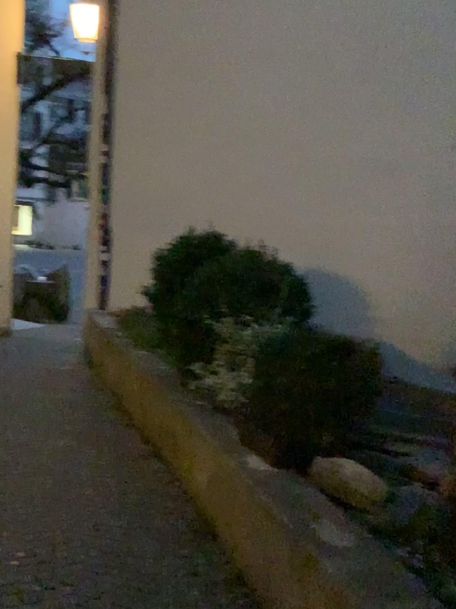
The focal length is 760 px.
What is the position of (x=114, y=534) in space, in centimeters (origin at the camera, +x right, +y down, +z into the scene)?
(-53, 108, 355)

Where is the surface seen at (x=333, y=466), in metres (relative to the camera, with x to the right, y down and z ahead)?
(0.44, 0.68, 3.21)

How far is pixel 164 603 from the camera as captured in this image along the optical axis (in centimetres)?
290

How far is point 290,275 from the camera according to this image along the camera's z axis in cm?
501

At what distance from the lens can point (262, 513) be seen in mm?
3030

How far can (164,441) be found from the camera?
4360 mm

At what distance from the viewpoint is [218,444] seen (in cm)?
376

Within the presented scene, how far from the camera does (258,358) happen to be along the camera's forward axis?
3.98 meters

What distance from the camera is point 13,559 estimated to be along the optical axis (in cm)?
321

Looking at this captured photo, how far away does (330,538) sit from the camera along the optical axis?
2.61m

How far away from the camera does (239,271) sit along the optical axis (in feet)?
16.4
